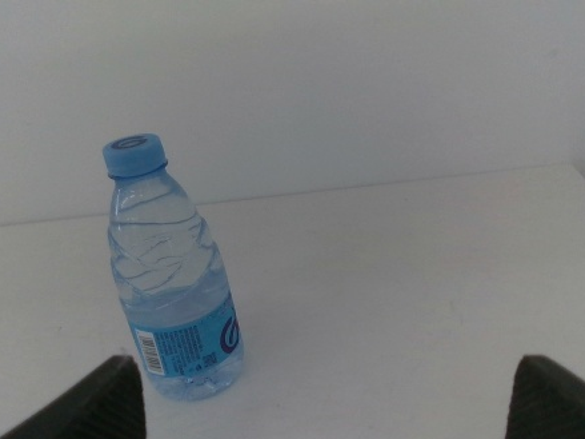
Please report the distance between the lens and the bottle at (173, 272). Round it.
Around 34 cm
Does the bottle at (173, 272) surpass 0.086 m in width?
No
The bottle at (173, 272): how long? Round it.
Around 17 cm
